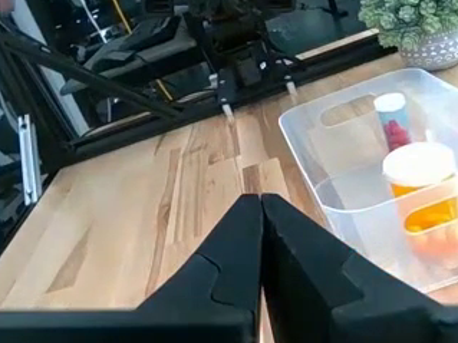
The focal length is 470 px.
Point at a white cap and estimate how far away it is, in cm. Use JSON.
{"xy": [419, 165], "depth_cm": 30.5}
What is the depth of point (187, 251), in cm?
43.2
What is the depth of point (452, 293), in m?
0.288
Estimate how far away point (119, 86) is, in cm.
75.1
